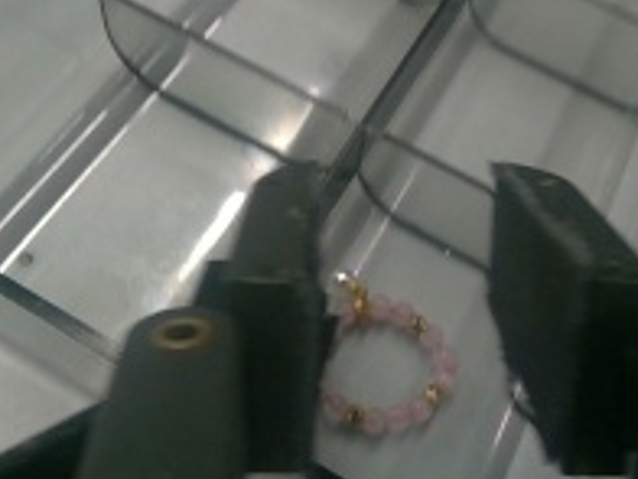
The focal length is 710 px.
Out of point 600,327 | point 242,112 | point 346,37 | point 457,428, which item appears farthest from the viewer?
point 346,37

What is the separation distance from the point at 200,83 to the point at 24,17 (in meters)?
0.050

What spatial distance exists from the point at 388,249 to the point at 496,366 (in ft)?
0.104

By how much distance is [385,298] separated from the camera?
143 millimetres

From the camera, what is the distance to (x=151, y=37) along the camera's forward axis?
5.77 inches

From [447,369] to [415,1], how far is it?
0.098m

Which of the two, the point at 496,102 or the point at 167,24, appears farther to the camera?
the point at 496,102

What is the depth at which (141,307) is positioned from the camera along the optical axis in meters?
0.138

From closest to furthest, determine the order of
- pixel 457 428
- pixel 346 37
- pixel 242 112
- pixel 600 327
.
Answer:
pixel 600 327, pixel 457 428, pixel 242 112, pixel 346 37

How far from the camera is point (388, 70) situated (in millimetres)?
170

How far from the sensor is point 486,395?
5.36 inches

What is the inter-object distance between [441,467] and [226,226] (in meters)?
0.063

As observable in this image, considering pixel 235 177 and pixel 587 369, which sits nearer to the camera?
pixel 587 369

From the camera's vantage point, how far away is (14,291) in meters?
0.092

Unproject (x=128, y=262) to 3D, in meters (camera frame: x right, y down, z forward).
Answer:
(-0.038, 0.004, 0.141)

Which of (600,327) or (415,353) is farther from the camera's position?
(415,353)

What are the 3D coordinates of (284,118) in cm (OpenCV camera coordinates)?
(-0.7, -2.5, 14.8)

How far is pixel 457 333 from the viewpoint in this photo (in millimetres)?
141

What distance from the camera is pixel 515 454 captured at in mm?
132

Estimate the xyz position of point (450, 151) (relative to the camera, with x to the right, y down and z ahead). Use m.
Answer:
(0.030, -0.020, 0.161)

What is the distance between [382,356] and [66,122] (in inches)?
3.33

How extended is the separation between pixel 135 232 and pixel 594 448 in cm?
9.8

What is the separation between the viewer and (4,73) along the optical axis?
15.9 cm
